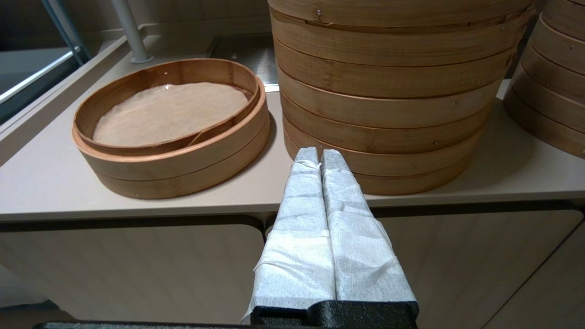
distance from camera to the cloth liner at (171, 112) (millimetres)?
466 mm
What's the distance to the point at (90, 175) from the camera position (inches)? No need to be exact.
17 in
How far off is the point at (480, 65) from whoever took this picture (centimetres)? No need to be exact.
26 cm
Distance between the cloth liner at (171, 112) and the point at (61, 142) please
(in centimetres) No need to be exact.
20 cm
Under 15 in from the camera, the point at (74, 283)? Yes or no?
no
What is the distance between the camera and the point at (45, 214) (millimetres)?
378 mm
